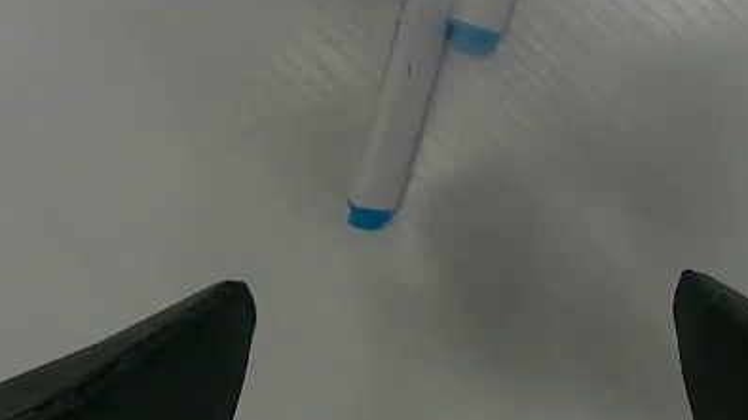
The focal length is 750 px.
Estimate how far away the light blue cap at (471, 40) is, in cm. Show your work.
Real size ≈ 1.2 cm
Endpoints: (449, 34), (497, 47)
Size in the image = √((497 − 449)² + (47 − 34)²) = 50 px
Distance from the camera = focal length × real size ÷ size in the image = 750 × 1.2 ÷ 50 = 18.0 cm
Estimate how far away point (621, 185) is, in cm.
18.4
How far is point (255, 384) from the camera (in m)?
0.218
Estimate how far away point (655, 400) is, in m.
0.191
